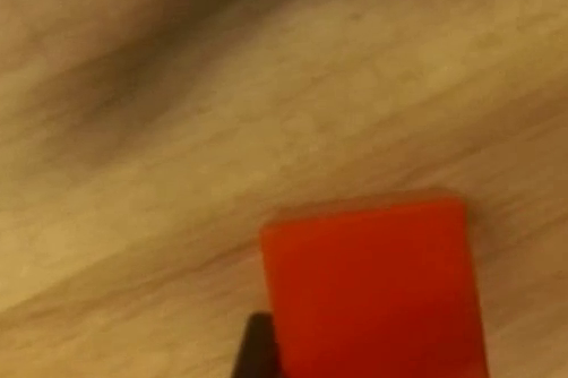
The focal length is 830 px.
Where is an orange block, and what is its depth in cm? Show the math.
Location: (367, 264)
Edges: (273, 320), (476, 292)
Size in pixels = √((476 − 273)² + (320 − 292)²) = 205 px
Physical size ≈ 3.2 cm
Depth = focal length × physical size ÷ size in pixels = 830 × 3.2 ÷ 205 = 13.0 cm
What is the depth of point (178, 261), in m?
0.157
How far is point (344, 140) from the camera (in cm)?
15.4
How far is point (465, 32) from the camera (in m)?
0.152
